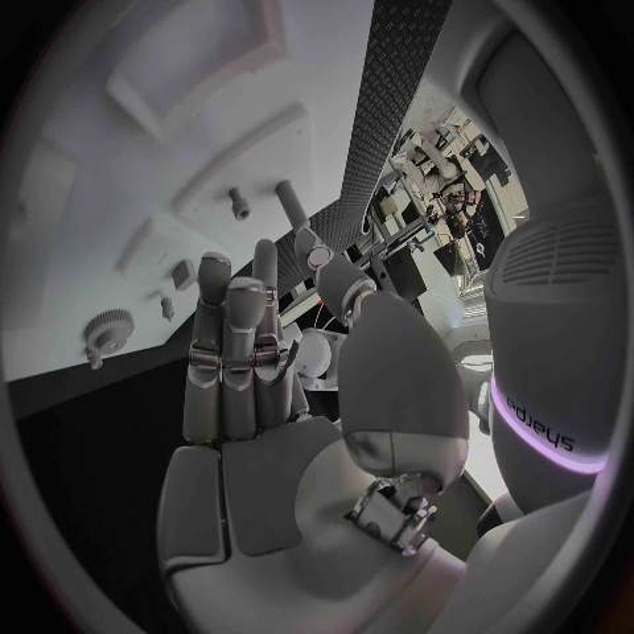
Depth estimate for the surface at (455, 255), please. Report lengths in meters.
roughly 2.130 metres

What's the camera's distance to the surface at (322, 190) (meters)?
roughly 0.206 metres

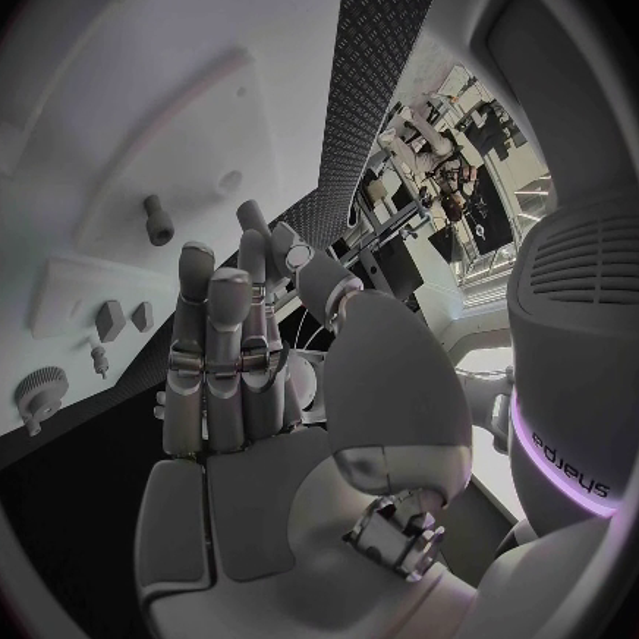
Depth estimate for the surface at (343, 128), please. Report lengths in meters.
roughly 0.148 metres

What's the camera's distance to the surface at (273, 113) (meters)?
roughly 0.086 metres

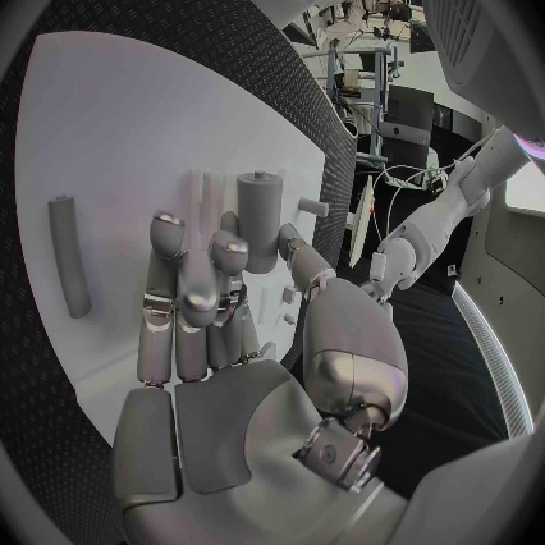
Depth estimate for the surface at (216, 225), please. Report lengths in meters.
roughly 0.136 metres

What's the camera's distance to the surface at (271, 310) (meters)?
roughly 0.271 metres

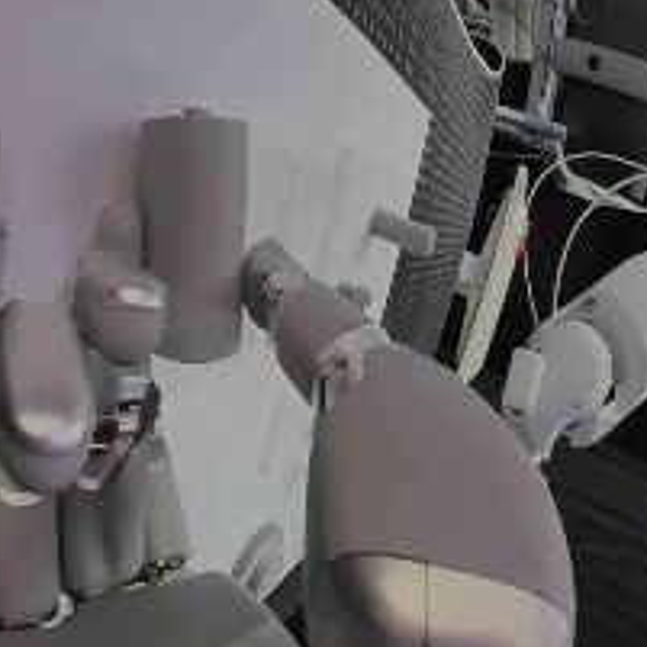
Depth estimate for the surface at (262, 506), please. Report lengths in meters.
roughly 0.304 metres

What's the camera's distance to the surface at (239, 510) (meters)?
roughly 0.272 metres

